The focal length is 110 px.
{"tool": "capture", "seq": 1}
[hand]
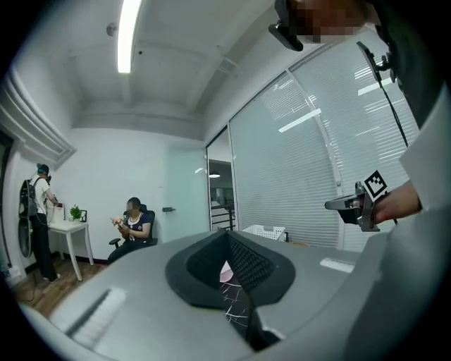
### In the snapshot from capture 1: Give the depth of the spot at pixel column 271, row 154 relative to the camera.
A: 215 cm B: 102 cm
B

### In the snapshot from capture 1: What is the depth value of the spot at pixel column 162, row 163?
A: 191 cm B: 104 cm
A

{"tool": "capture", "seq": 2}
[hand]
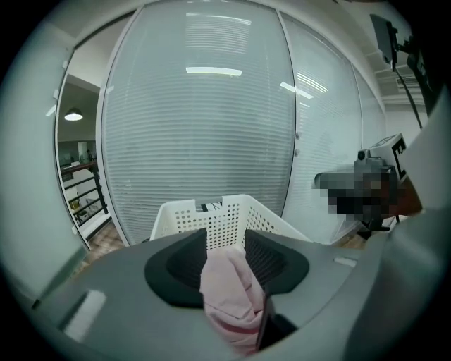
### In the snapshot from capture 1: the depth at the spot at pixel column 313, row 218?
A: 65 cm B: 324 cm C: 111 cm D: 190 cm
A

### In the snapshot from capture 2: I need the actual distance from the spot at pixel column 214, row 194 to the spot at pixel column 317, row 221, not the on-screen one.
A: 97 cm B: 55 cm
A

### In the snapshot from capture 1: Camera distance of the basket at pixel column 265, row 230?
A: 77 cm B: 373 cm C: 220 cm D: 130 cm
A

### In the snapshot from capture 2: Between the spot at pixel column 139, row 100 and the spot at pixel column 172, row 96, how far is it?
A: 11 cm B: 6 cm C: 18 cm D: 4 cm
C

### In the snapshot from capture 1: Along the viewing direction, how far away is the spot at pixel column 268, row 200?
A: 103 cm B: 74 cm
A

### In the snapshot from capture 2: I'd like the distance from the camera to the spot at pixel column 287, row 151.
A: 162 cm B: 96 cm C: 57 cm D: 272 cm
C

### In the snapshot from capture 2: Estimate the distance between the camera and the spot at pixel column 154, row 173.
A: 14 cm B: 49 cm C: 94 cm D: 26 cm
B

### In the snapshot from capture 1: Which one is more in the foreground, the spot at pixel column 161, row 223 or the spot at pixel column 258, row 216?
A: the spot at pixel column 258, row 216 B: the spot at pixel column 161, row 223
A

